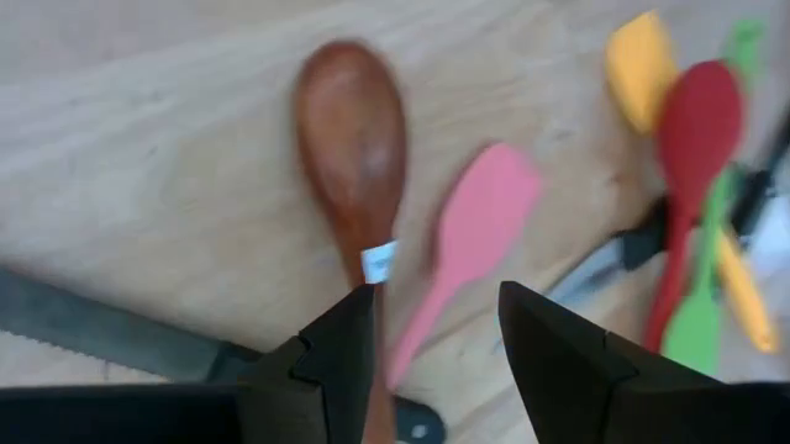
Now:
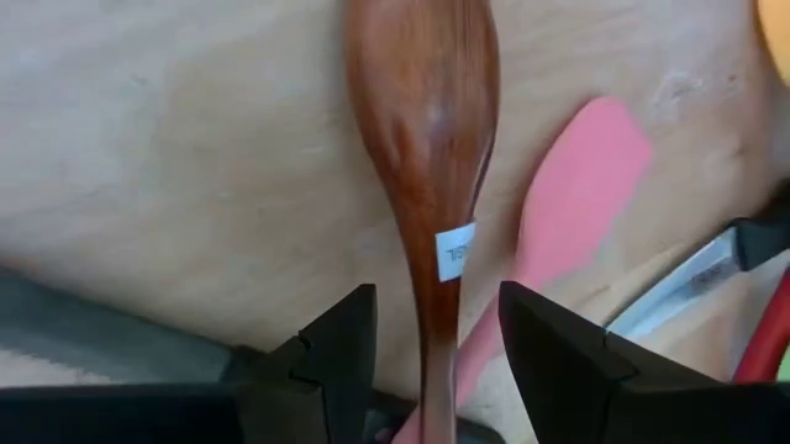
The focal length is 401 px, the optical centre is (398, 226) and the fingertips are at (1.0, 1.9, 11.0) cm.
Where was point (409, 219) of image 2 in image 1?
[345, 240]
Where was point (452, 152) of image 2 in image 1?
[375, 191]
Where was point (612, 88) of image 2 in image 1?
[505, 136]
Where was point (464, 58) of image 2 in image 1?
[377, 127]
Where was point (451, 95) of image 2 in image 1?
[372, 152]
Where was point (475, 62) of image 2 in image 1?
[387, 129]
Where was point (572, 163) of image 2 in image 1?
[476, 193]
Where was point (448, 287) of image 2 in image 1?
[375, 290]
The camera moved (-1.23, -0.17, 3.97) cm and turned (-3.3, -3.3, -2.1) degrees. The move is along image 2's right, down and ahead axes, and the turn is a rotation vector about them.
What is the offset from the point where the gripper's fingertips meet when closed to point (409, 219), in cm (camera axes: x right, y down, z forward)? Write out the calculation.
Match in image 1: (345, 240)
Lens distortion: small
With the camera's turn undone = (345, 240) rotated by (3.3, 3.3, 2.1) degrees = (368, 215)
Shift in x = 368 - 409 = -41 px
Pixels from centre = 368 - 398 = -30 px
Depth = (focal length × move right - pixels from centre × move ahead) / shift = (401 × (-1.23) - (-30) × 3.97) / (-41) = (-493.23 - (-119.1)) / (-41) = -374.13 / (-41) = 9.1 cm
Right of the camera = (x - centre x) × depth / focal length = (409 - 398) × 9.1 / 401 = 0.2 cm
Down from the camera = (y - centre y) × depth / focal length = (219 - 226) × 9.1 / 401 = -0.2 cm
Offset = (right, down, depth) - fingertips = (0.2, -0.2, 9.1) - (1.0, 1.9, 11.0) = (-0.8, -2.1, -1.9) cm
Between the fingers? no
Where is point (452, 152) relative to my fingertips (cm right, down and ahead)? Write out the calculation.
Match in image 1: (375, 191)
Lens distortion: small
With the camera's turn undone = (375, 191) rotated by (3.3, 3.3, 2.1) degrees = (400, 167)
Shift in x = 400 - 452 = -52 px
Pixels from centre = 400 - 398 = 2 px
Depth = (focal length × move right - pixels from centre × move ahead) / shift = (401 × (-1.23) - 2 × 3.97) / (-52) = (-493.23 - 7.94) / (-52) = -501.17 / (-52) = 9.6 cm
Right of the camera = (x - centre x) × depth / focal length = (452 - 398) × 9.6 / 401 = 1.3 cm
Down from the camera = (y - centre y) × depth / focal length = (152 - 226) × 9.6 / 401 = -1.8 cm
Offset = (right, down, depth) - fingertips = (1.3, -1.8, 9.6) - (1.0, 1.9, 11.0) = (0.3, -3.7, -1.4) cm
Between the fingers? no
